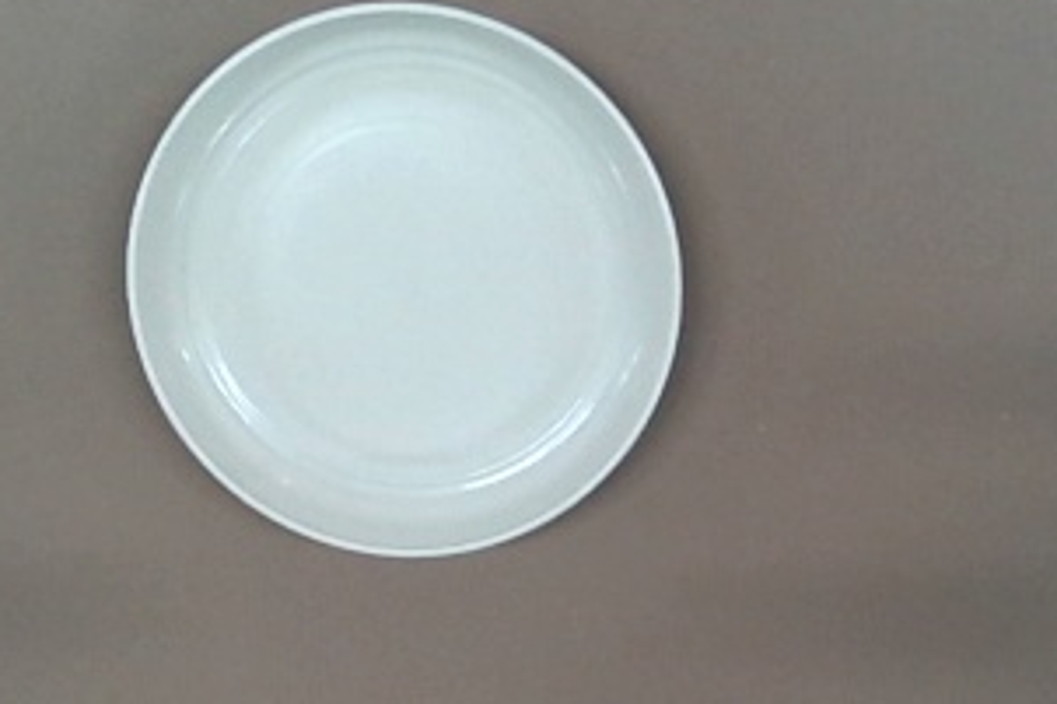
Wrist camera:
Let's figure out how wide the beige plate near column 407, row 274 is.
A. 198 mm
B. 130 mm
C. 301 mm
A
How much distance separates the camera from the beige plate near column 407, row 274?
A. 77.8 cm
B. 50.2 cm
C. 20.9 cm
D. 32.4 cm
B
